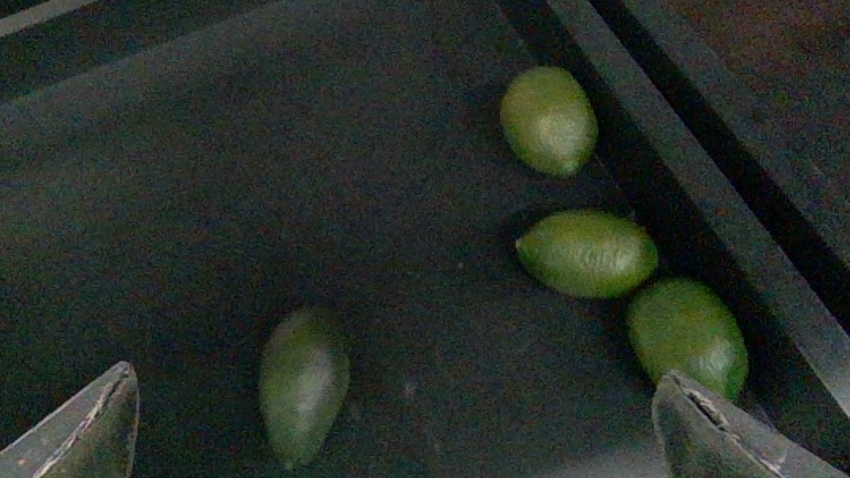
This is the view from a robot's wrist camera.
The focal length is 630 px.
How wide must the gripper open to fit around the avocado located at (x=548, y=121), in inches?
That'd be about 2.4 inches.
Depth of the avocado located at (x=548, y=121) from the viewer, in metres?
Maybe 0.432 metres.
